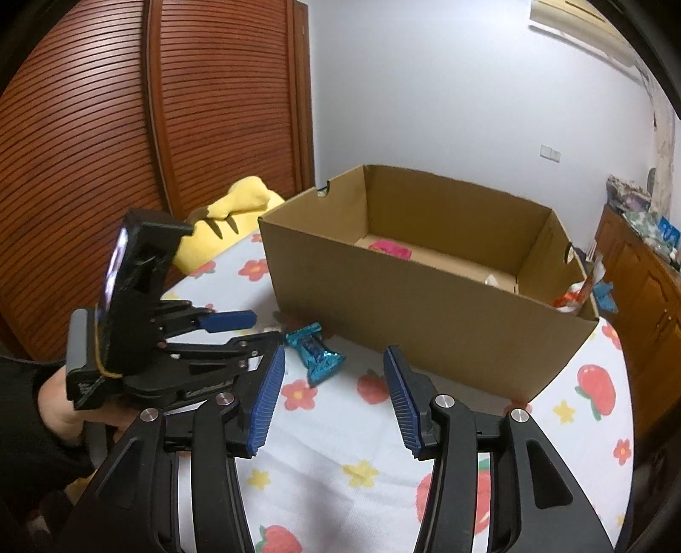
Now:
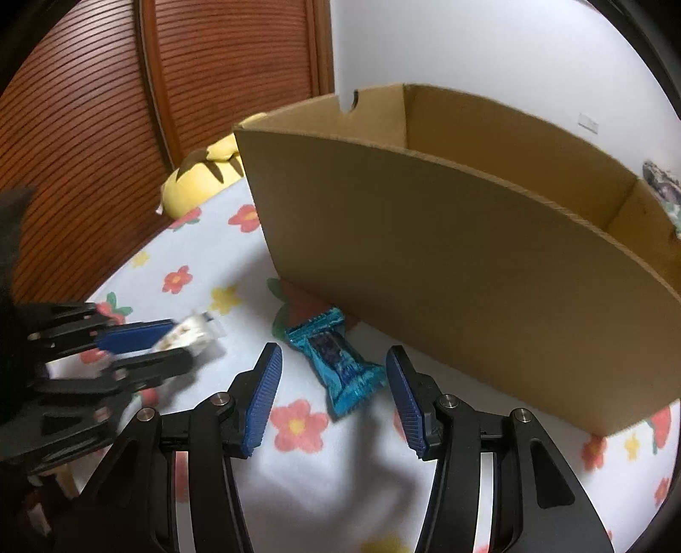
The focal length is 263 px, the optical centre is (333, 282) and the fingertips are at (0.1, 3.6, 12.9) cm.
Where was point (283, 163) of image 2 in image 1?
[288, 243]
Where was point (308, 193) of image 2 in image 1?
[302, 260]
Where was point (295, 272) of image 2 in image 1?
[291, 305]
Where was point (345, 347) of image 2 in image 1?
[321, 344]
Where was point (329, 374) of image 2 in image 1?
[309, 358]
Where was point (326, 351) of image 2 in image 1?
[309, 344]
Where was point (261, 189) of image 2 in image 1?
[274, 255]
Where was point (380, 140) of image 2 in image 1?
[347, 215]
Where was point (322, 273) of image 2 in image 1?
[309, 304]
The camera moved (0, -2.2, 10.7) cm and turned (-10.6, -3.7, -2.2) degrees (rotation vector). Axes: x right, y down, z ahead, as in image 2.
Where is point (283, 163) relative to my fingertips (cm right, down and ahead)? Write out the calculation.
In image 1: (288, 243)
Lens distortion: too large to triangulate
Depth ~ 11.1 cm
Right of the camera ~ -2.3 cm
Down from the camera ~ -5.5 cm
From the fingertips = (right, down, depth) - fingertips = (-2.3, -5.5, 11.1) - (0.1, 3.6, 12.9) = (-2.4, -9.1, -1.8) cm
Would the fingertips close on that exact spot? no
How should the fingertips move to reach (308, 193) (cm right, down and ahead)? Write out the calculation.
In image 1: (302, 260)
Lens distortion: too large to triangulate
Depth ~ 11.6 cm
Right of the camera ~ -1.2 cm
Down from the camera ~ -4.1 cm
From the fingertips = (right, down, depth) - fingertips = (-1.2, -4.1, 11.6) - (0.1, 3.6, 12.9) = (-1.3, -7.7, -1.3) cm
Would the fingertips close on that exact spot? no
